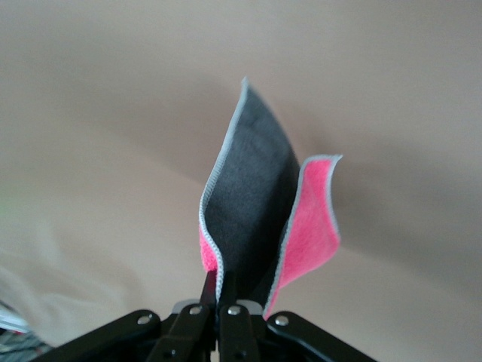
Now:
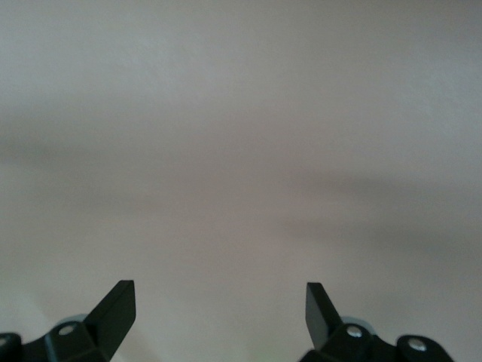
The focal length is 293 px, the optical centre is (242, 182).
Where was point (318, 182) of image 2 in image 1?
[424, 213]
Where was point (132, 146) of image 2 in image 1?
[192, 93]
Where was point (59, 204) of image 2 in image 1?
[88, 138]
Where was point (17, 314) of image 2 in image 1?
[29, 236]
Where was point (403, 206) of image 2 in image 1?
out of view
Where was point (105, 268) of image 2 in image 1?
[127, 224]
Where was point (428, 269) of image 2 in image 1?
out of view
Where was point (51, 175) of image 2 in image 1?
[85, 100]
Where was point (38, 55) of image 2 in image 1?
out of view
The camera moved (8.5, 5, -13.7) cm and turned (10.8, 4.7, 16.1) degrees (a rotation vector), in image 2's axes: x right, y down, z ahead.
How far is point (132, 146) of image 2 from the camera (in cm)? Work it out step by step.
In image 1: (192, 93)
Lens distortion: small
Corrected for the turn = (192, 93) rotated by (-10.8, -4.7, -16.1) degrees = (154, 169)
Shift in y = 169 - 146 = 23 px
Pixels from centre = 169 - 182 = -13 px
Depth = (focal length * move down - pixels from centre * move ahead) / shift = (293 * 5 - (-13) * (-13.7)) / 23 = (1465 - 178.1) / 23 = 1286.9 / 23 = 56.0 cm
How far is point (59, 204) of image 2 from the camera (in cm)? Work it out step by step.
In image 1: (88, 138)
Lens distortion: small
Corrected for the turn = (88, 138) rotated by (-10.8, -4.7, -16.1) degrees = (57, 242)
Shift in y = 242 - 204 = 38 px
Pixels from centre = 242 - 182 = 60 px
Depth = (focal length * move down - pixels from centre * move ahead) / shift = (293 * 5 - 60 * (-13.7)) / 38 = (1465 - (-822)) / 38 = 2287 / 38 = 60.2 cm
